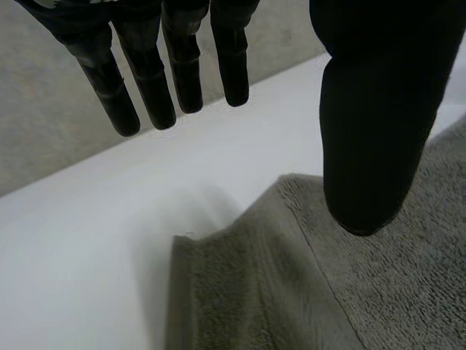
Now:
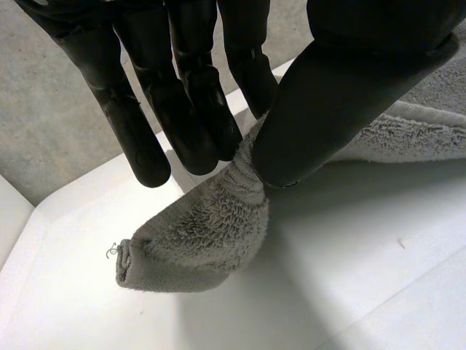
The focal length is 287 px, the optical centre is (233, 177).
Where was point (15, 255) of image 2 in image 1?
out of view
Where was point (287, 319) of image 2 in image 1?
out of view
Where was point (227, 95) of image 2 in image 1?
[177, 119]
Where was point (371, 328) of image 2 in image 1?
out of view
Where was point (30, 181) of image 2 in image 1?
out of view
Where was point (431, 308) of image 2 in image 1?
out of view
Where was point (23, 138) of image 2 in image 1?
out of view
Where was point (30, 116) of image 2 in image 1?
out of view
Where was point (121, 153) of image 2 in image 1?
[53, 174]
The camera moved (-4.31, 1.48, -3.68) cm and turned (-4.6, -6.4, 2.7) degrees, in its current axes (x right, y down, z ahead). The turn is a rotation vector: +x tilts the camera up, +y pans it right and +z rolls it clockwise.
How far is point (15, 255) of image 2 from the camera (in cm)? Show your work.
In image 1: out of view, so can't triangulate
Depth ≈ 43.0 cm
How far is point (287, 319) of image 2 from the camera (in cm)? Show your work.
In image 1: out of view, so can't triangulate
Depth ≈ 17.6 cm
